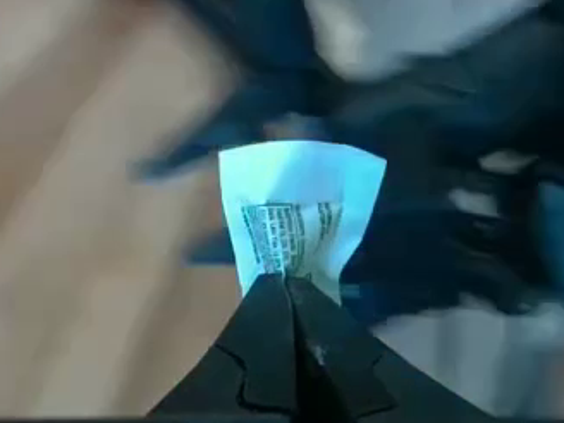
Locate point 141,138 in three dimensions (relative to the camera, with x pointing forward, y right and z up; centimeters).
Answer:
(33.0, -8.5, 4.4)

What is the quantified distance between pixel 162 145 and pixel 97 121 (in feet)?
0.144

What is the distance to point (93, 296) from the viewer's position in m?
0.275

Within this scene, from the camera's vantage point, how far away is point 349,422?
2.48 inches

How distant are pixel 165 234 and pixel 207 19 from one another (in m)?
0.176

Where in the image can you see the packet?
(291, 270)

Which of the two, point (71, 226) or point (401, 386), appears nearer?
point (401, 386)

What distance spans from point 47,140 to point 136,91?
0.073m

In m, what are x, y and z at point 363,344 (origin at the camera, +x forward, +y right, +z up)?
(0.078, 0.011, -0.018)

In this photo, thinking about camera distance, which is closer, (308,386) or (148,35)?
(308,386)

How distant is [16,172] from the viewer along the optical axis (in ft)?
0.877

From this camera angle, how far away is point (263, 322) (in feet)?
0.277

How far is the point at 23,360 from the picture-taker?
9.51 inches

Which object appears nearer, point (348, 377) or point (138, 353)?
point (348, 377)

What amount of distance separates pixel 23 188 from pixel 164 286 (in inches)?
3.60

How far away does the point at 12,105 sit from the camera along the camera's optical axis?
10.92 inches

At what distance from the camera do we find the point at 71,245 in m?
0.275

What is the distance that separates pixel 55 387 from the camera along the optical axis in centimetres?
24.8
